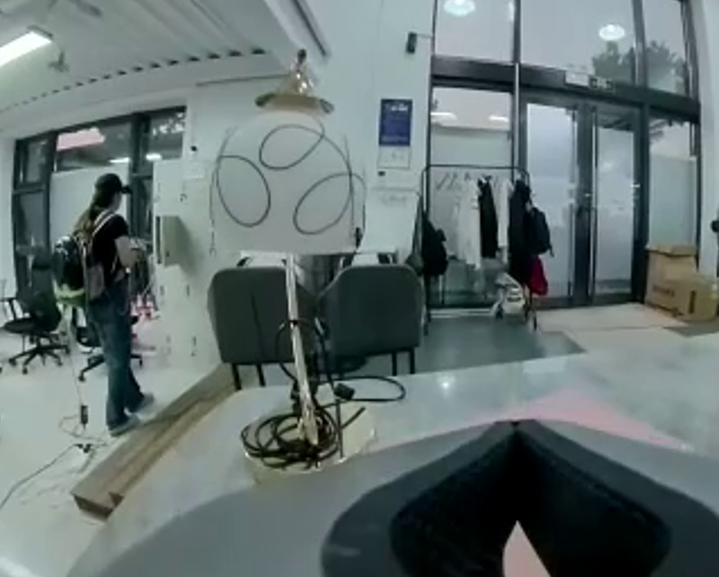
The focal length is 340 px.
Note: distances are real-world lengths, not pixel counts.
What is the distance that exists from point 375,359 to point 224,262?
1.478m

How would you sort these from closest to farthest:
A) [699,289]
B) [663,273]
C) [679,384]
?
[679,384] → [699,289] → [663,273]

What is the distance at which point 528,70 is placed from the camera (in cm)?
282.2

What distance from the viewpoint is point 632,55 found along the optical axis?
101.85 inches

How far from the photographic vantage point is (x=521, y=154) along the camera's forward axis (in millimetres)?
3037

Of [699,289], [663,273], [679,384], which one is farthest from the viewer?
[663,273]

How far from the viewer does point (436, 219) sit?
3205 millimetres

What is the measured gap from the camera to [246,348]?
4.809 ft

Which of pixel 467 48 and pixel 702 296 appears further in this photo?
pixel 467 48

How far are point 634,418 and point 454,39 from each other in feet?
12.623

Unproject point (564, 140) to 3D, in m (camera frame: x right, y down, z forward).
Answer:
(2.068, -1.602, 2.949)

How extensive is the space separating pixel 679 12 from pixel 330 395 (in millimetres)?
5839

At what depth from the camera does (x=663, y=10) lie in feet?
7.688

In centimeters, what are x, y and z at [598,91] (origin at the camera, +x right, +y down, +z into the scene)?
(241.5, -220.1, 269.5)

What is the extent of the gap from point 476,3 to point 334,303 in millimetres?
3618

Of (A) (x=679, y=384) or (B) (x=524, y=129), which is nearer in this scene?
(A) (x=679, y=384)

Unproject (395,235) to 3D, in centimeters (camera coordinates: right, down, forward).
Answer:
(31.1, -48.0, 314.1)

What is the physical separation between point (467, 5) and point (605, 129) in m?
2.099

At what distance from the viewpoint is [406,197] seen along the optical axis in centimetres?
306.6

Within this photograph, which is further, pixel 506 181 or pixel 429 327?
pixel 429 327

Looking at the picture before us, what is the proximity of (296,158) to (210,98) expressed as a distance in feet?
12.131

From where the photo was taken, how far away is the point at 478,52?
2.933 metres

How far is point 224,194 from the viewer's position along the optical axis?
25.6 cm
